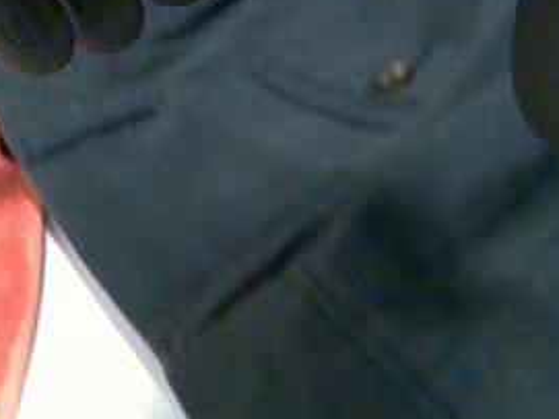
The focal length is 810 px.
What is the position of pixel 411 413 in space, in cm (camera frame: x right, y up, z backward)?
(3.4, -5.2, -21.6)

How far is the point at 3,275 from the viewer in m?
0.30

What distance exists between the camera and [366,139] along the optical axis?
0.28 meters

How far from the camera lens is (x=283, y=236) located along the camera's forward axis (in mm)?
267

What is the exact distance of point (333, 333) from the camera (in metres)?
0.24

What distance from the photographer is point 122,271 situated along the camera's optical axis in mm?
280

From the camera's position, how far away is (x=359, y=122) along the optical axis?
285 mm

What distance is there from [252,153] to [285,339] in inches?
3.06

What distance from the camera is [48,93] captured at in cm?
33.5

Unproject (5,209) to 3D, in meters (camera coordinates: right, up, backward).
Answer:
(-0.110, 0.000, -0.322)

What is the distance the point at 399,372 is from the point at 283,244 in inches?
2.36

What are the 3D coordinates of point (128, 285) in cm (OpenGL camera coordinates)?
(-5.1, -2.5, -27.6)

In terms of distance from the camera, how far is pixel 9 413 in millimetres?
265

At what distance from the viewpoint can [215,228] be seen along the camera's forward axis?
278mm
